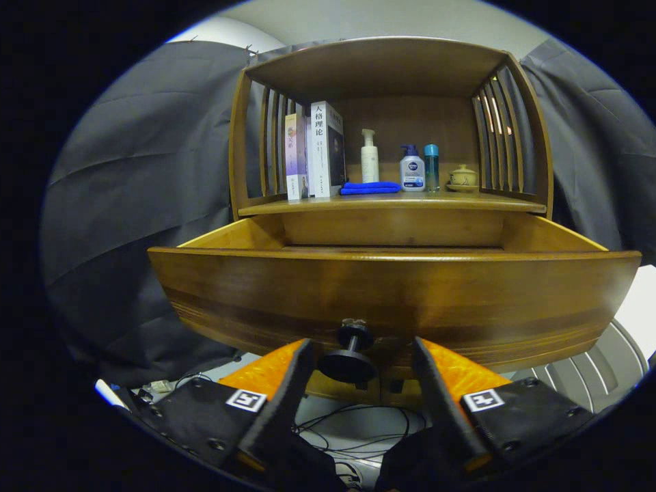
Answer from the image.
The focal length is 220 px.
(1) Distance between the spot at pixel x=277, y=254 and the spot at pixel x=262, y=149 please
[millimetres] Return JSON.
Solution: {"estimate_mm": 412}
(2) Calculate the distance from the spot at pixel x=516, y=345 to the spot at pixel x=199, y=270. [millimetres] Return JSON.
Solution: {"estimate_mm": 312}
(3) is the camera less than 200 mm away from the spot at pixel x=531, y=248
Return JSON.
Solution: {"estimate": false}
(4) i need the depth for the spot at pixel x=528, y=176
[millimetres] Return JSON.
Solution: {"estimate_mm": 279}
(5) From this vantage point, how far off is the spot at pixel x=516, y=345, in millimetres? Return JSON.
Solution: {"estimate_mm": 122}
(6) the depth at the spot at pixel x=199, y=270, in millimetres? Return JSON.
Solution: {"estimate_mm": 203}
(7) What's the depth to the spot at pixel x=262, y=149, in millimetres? Return JSON.
Solution: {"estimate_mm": 456}
(8) Depth to the spot at pixel x=212, y=257, please. [millimetres] Return JSON.
Solution: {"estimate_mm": 187}
